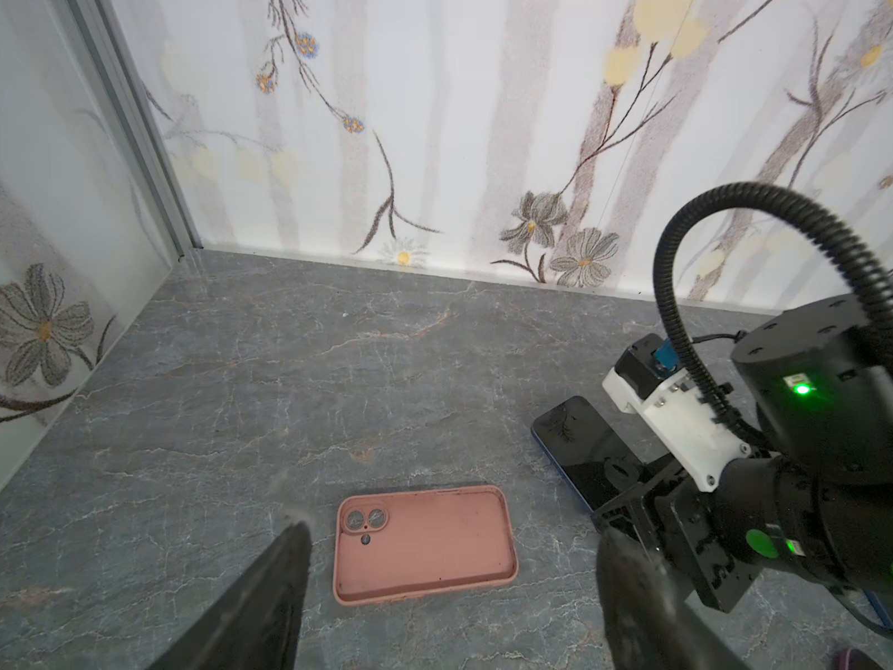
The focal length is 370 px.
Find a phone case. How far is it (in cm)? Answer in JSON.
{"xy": [423, 543], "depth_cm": 31.9}
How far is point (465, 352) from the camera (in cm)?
46.6
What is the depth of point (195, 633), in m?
0.062
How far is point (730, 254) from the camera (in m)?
0.593
